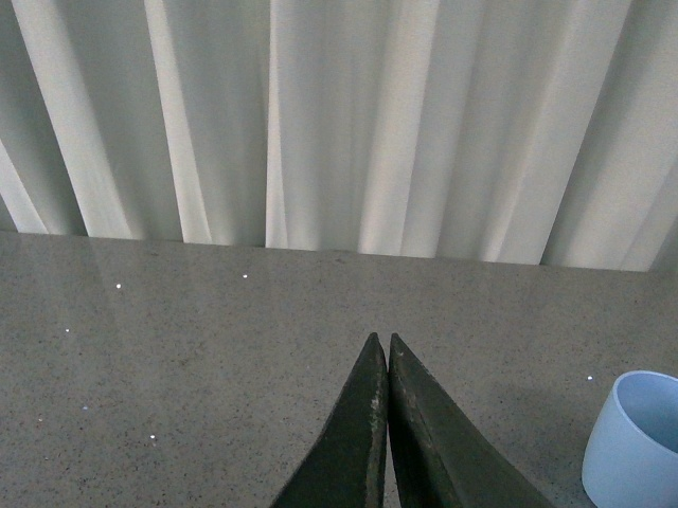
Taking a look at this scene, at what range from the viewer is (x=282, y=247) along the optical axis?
0.677 m

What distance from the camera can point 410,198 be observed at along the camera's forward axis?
611mm

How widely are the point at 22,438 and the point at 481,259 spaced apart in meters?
0.614

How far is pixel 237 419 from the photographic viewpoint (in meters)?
0.397

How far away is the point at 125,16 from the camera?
1.677 ft

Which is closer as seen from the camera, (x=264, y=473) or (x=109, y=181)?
(x=264, y=473)

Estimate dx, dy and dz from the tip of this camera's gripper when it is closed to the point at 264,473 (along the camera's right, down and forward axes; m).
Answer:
(-0.071, 0.158, 0.252)

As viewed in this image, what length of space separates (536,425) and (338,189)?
40.0 centimetres

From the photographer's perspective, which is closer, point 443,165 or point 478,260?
point 443,165

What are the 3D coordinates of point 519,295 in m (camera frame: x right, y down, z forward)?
(0.252, 0.050, 0.586)

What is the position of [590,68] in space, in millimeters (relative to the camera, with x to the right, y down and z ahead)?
(293, -224, 487)

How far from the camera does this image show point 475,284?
609 mm

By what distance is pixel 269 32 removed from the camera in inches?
20.20

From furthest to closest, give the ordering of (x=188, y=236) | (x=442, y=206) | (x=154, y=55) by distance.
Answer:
1. (x=188, y=236)
2. (x=442, y=206)
3. (x=154, y=55)

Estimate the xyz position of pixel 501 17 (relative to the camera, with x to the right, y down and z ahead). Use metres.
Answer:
(0.189, -0.281, 0.485)

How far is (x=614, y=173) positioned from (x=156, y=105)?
62.6cm

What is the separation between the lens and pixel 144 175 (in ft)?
2.126

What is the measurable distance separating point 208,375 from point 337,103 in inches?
14.76

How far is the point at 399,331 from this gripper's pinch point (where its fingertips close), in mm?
423

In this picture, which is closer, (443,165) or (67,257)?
(443,165)

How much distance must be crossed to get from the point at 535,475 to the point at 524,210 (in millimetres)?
361

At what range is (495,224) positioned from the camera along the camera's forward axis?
24.91 inches

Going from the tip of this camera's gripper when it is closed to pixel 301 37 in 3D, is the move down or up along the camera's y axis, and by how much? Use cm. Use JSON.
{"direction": "up", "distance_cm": 28.3}

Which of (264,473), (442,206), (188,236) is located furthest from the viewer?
(188,236)

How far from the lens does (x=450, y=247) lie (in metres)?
0.677

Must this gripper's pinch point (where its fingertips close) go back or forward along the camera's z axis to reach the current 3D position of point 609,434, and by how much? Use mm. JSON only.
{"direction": "forward", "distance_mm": 205}

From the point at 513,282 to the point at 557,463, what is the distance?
29.4 cm
